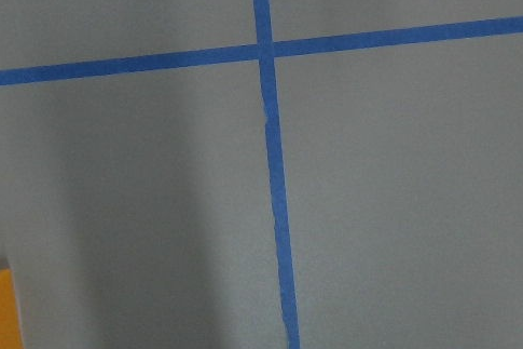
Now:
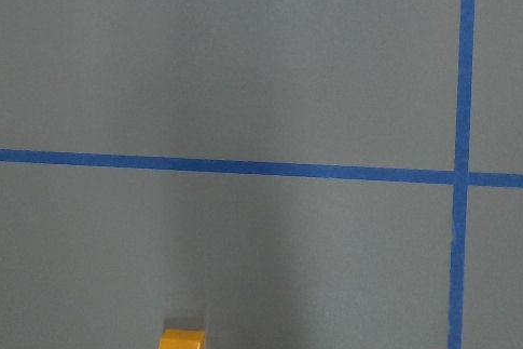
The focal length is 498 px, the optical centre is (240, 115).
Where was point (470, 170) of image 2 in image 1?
[274, 40]
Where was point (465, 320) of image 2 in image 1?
[291, 208]
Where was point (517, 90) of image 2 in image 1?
out of view
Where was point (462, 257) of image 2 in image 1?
[278, 140]
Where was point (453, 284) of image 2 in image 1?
[273, 171]
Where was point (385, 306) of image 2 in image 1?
[204, 207]
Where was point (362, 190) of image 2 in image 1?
[160, 82]
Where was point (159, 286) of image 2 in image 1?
out of view
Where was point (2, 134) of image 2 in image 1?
out of view
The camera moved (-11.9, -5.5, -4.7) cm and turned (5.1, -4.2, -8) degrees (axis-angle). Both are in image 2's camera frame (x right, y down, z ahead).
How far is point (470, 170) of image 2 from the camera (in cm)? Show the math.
Same point in image 1: (274, 40)
Lens distortion: small
With the camera's turn undone = (274, 40) rotated by (-5.1, 4.2, 8) degrees = (317, 92)
Parallax in x = 317 - 470 = -153 px
Pixels from centre = 317 - 240 = 77 px
Depth = (focal length * move right - pixels from centre * move ahead) / parallax = (498 * (-11.9) - 77 * (-4.7)) / (-153) = (-5926.2 - (-361.9)) / (-153) = -5564.3 / (-153) = 36.4 cm
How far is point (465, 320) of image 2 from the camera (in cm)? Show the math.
Same point in image 1: (291, 208)
Lens distortion: small
With the camera's turn undone = (291, 208) rotated by (-5.1, 4.2, 8) degrees = (313, 265)
Parallax in x = 313 - 465 = -152 px
Pixels from centre = 313 - 240 = 73 px
Depth = (focal length * move right - pixels from centre * move ahead) / parallax = (498 * (-11.9) - 73 * (-4.7)) / (-152) = (-5926.2 - (-343.1)) / (-152) = -5583.1 / (-152) = 36.7 cm
